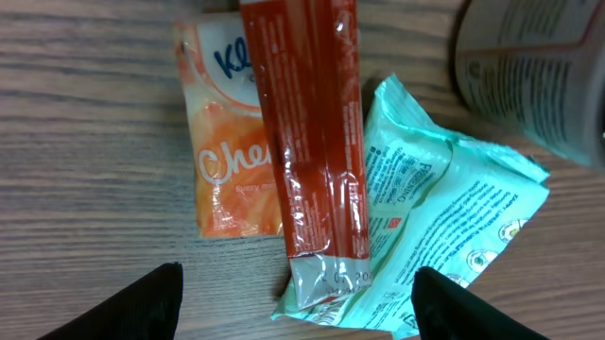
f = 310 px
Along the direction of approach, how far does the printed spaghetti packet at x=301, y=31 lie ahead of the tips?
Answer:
0.011 m.
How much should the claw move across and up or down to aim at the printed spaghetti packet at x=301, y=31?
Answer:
0.000 m to the right, 0.071 m up.
